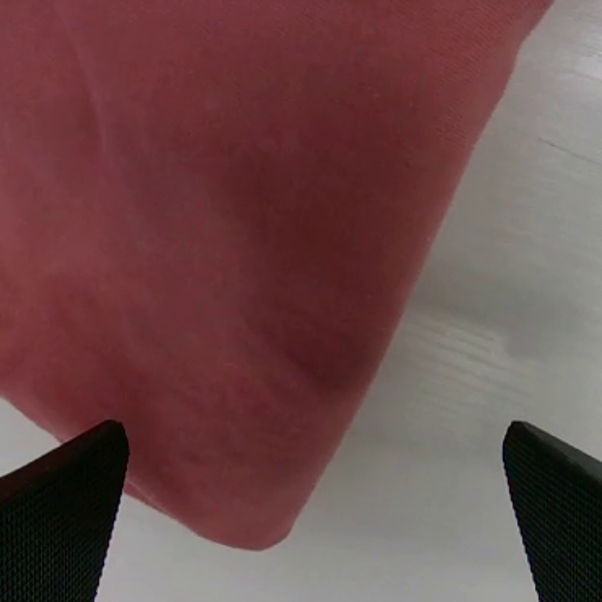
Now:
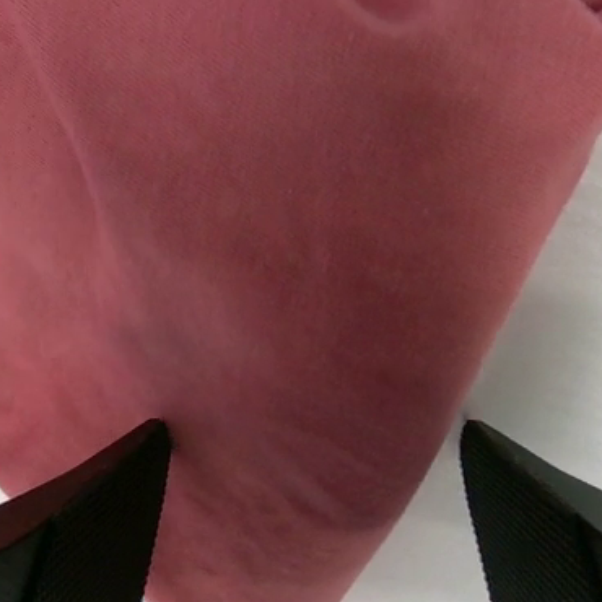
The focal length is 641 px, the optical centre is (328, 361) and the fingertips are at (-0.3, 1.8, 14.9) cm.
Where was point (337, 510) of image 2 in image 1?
[311, 385]
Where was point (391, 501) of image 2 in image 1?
[360, 378]
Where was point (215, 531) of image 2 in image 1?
[198, 421]
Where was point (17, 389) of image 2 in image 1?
[18, 302]
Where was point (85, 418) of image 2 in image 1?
[79, 326]
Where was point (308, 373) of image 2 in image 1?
[281, 253]
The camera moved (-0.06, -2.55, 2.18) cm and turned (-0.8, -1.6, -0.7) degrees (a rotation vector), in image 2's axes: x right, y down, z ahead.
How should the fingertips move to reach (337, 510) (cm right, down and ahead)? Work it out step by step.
Same point in image 1: (311, 385)
Lens distortion: small
With the camera's turn undone = (311, 385) rotated by (0.8, 1.6, 0.7) degrees = (329, 376)
Shift in y = 376 − 510 = -134 px
Pixels from centre = 376 − 361 = 15 px
Depth = (focal length × move down − pixels from centre × move ahead) / shift = (641 × (-2.55) − 15 × 2.18) / (-134) = (-1634.55 − 32.7) / (-134) = -1667.25 / (-134) = 12.4 cm
Right of the camera = (x − centre x) × depth / focal length = (337 − 328) × 12.4 / 641 = 0.2 cm
Down from the camera = (y − centre y) × depth / focal length = (510 − 361) × 12.4 / 641 = 2.9 cm
From the fingertips = (right, down, depth) − fingertips = (0.2, 2.9, 12.4) − (-0.3, 1.8, 14.9) = (0.5, 1.1, -2.5) cm
Between the fingers? maybe
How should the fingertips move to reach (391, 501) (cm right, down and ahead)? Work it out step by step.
Same point in image 1: (360, 378)
Lens distortion: small
With the camera's turn undone = (360, 378) rotated by (0.8, 1.6, 0.7) degrees = (378, 370)
Shift in y = 370 − 501 = -131 px
Pixels from centre = 370 − 361 = 9 px
Depth = (focal length × move down − pixels from centre × move ahead) / shift = (641 × (-2.55) − 9 × 2.18) / (-131) = (-1634.55 − 19.62) / (-131) = -1654.17 / (-131) = 12.6 cm
Right of the camera = (x − centre x) × depth / focal length = (391 − 328) × 12.6 / 641 = 1.2 cm
Down from the camera = (y − centre y) × depth / focal length = (501 − 361) × 12.6 / 641 = 2.8 cm
From the fingertips = (right, down, depth) − fingertips = (1.2, 2.8, 12.6) − (-0.3, 1.8, 14.9) = (1.5, 1.0, -2.3) cm
Between the fingers? maybe
